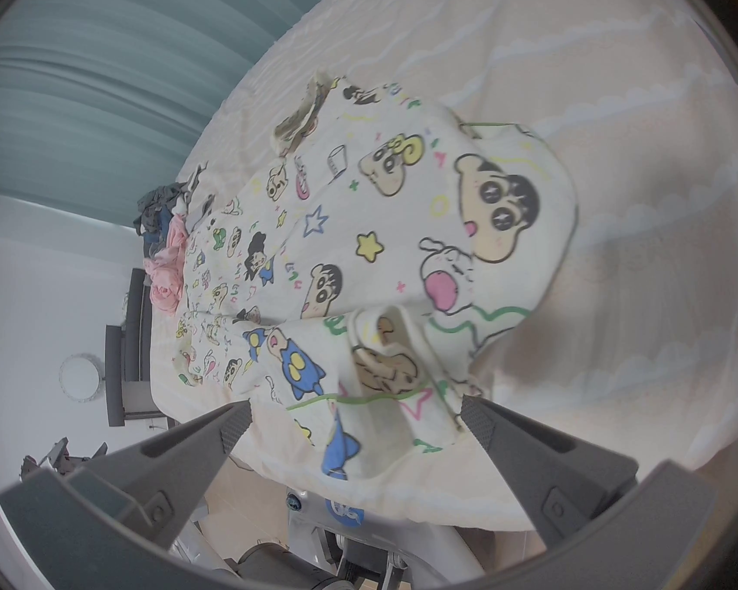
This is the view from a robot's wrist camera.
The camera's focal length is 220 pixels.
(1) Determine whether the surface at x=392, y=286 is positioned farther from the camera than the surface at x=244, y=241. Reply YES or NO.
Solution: NO
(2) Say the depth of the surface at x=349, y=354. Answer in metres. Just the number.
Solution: 0.111
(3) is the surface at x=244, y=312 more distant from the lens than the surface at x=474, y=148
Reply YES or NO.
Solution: YES
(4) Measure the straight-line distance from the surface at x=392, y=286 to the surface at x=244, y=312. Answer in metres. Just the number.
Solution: 0.202
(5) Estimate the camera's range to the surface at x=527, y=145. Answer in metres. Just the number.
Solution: 0.088
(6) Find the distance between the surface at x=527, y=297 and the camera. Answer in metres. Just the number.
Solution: 0.089
